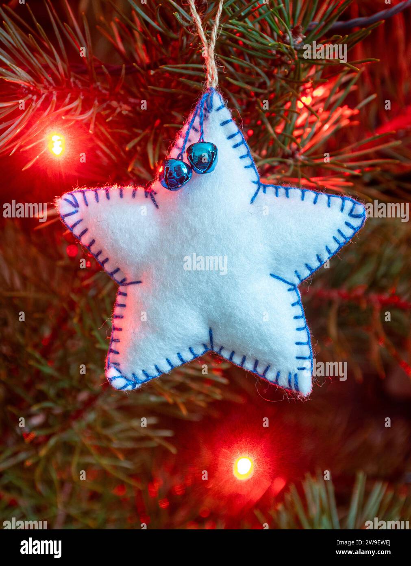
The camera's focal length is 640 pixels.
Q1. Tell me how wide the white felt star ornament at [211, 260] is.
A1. 0.085 meters

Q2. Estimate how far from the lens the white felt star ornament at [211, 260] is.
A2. 0.204 meters

